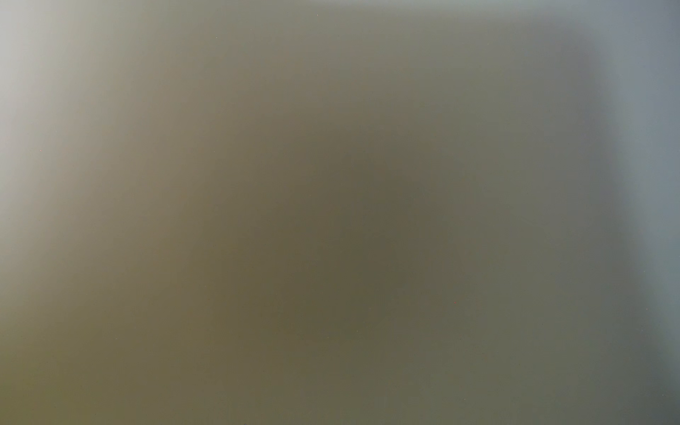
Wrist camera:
Please determine how far apart the point at (324, 363) and the point at (331, 356) are. Give it in metres.
~0.002 meters
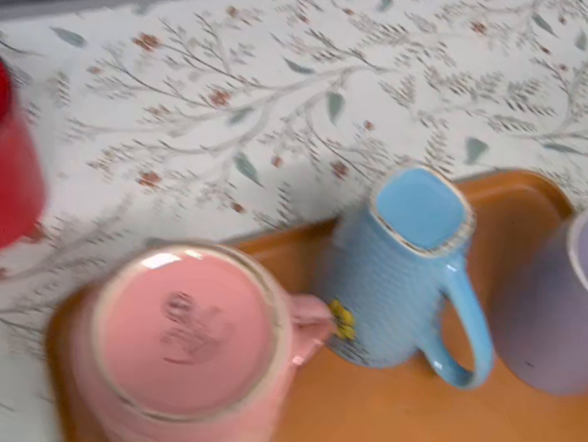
Please determine how far apart the point at (450, 429) and the point at (367, 63) are. Give it in metres.
~0.297 meters
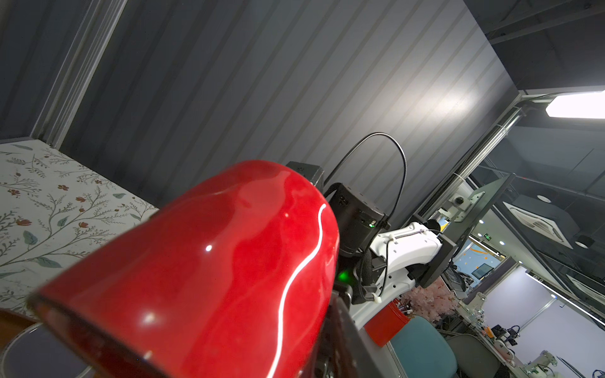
Please determine how far apart the point at (313, 311) and the point at (458, 137) are. Give it in metres.
~0.827 meters
